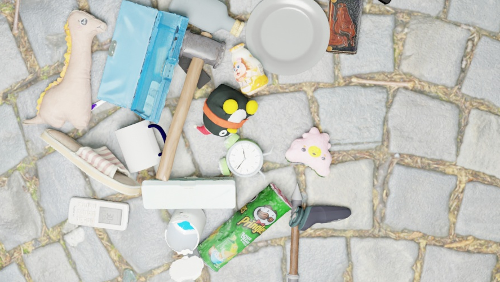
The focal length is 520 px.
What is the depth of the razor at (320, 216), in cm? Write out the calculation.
Edge pixels: (290, 219), (350, 214)
Physical size across the line of sight: about 12.8 cm
Size in the image = sqrt((350 - 290)^2 + (219 - 214)^2) = 60 px
Depth = focal length * physical size / size in the image = 520 * 12.8 / 60 = 110.9 cm
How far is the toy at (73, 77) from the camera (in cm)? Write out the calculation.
Edge pixels: (100, 19), (54, 127)
Physical size across the line of sight: about 26.0 cm
Size in the image = sqrt((100 - 54)^2 + (127 - 19)^2) = 117 px
Depth = focal length * physical size / size in the image = 520 * 26.0 / 117 = 115.6 cm
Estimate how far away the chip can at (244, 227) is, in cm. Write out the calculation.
Edge pixels: (203, 260), (282, 193)
Physical size across the line of sight: about 22.5 cm
Size in the image = sqrt((282 - 203)^2 + (260 - 193)^2) = 104 px
Depth = focal length * physical size / size in the image = 520 * 22.5 / 104 = 112.5 cm
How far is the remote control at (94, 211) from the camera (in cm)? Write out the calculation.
Edge pixels: (68, 209), (128, 217)
Physical size across the line of sight: about 13.6 cm
Size in the image = sqrt((128 - 68)^2 + (217 - 209)^2) = 61 px
Depth = focal length * physical size / size in the image = 520 * 13.6 / 61 = 115.9 cm
